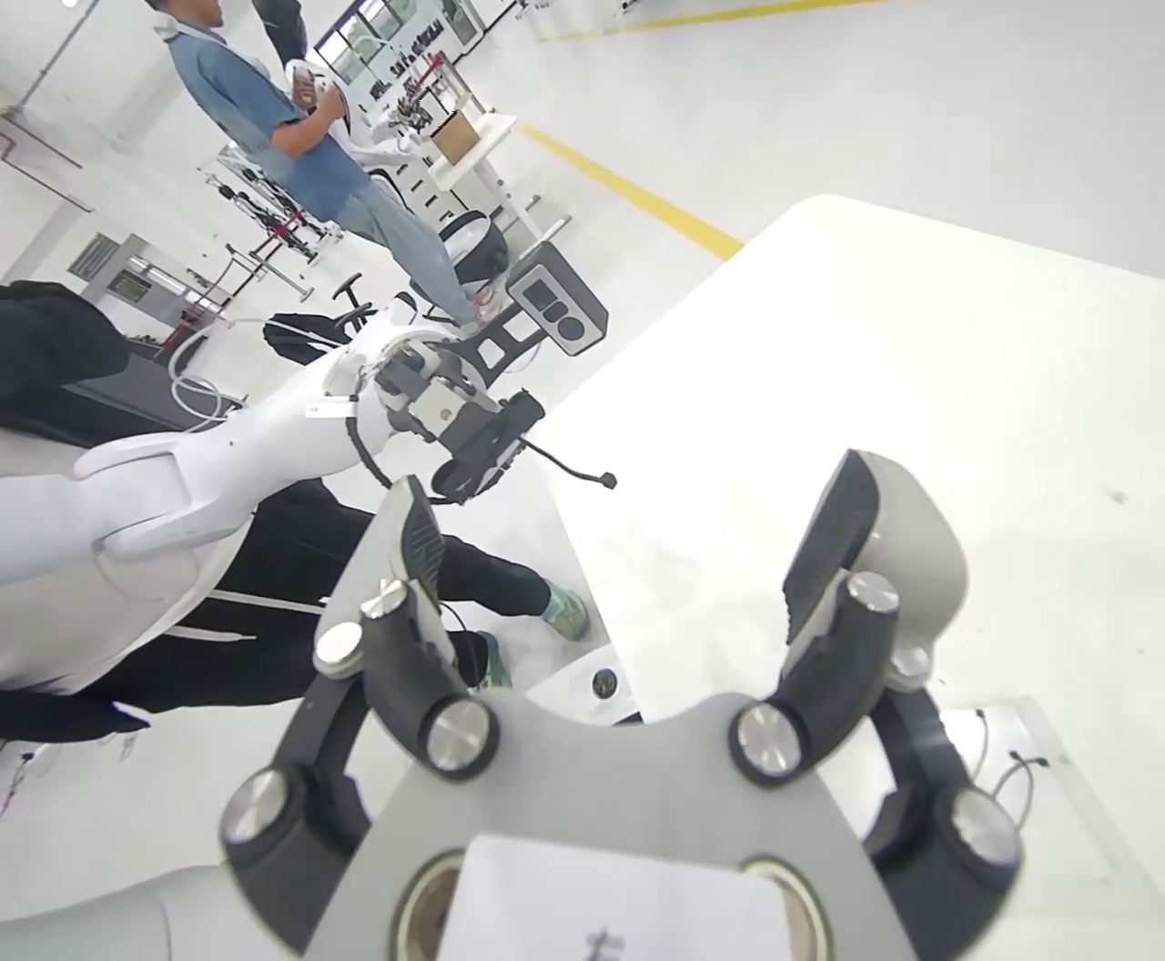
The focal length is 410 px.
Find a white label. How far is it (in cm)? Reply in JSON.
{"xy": [528, 899], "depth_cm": 4.4}
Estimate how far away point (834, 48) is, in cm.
198.7
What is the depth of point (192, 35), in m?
1.37
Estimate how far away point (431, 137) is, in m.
2.29
